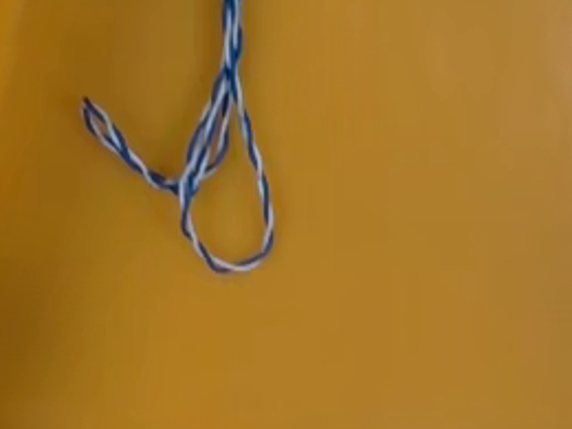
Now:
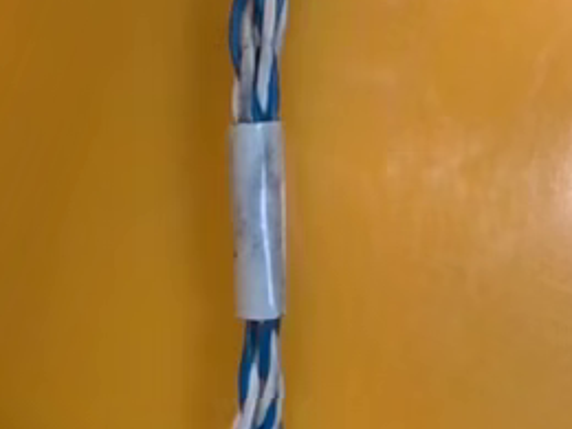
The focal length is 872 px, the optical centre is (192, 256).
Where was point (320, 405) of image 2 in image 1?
[276, 53]
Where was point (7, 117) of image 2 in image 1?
out of view
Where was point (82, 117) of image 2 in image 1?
out of view
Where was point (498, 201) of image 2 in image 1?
out of view
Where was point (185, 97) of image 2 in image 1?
out of view
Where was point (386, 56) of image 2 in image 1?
out of view
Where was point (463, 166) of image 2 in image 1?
out of view
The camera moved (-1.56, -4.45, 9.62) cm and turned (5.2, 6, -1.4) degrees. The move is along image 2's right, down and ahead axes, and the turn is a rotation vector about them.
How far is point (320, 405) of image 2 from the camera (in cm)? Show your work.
In image 1: (276, 53)
Lens distortion: small
Without the rotation = (276, 53) rotated by (-5.2, -6, 1.4) degrees = (188, 137)
Parallax in y = 137 - 405 = -268 px
Pixels from centre = 137 - 256 = -119 px
Depth = (focal length * move down - pixels from centre * move ahead) / parallax = (872 * (-4.45) - (-119) * 9.62) / (-268) = (-3880.4 - (-1144.78)) / (-268) = -2735.62 / (-268) = 10.2 cm
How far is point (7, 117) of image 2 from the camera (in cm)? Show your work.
In image 1: out of view, so can't triangulate
Estimated depth: about 9.4 cm
